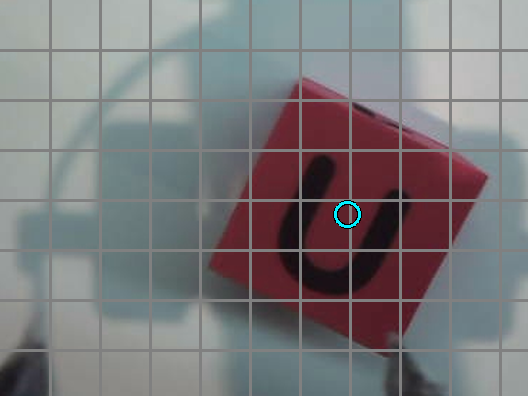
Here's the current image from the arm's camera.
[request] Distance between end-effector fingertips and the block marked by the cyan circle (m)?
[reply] 0.067 m.
